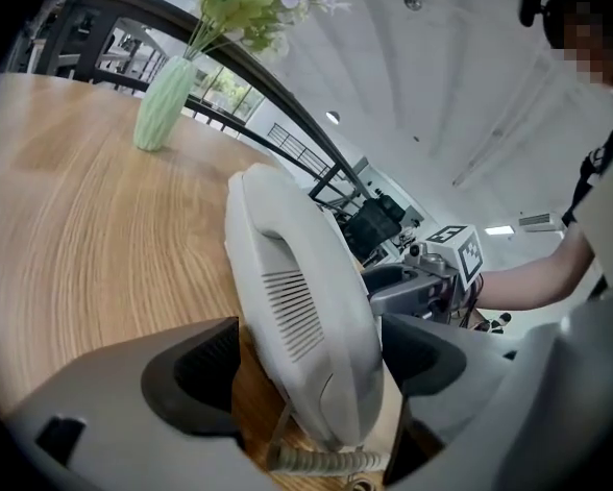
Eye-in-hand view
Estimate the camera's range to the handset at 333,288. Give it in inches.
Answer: 3.2 inches
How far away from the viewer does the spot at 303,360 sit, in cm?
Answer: 9.1 centimetres
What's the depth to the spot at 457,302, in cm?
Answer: 15.6 centimetres
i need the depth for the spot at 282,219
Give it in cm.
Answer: 9.5 centimetres
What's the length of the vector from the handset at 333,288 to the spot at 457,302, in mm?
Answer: 212 millimetres
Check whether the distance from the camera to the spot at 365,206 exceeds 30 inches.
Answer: Yes
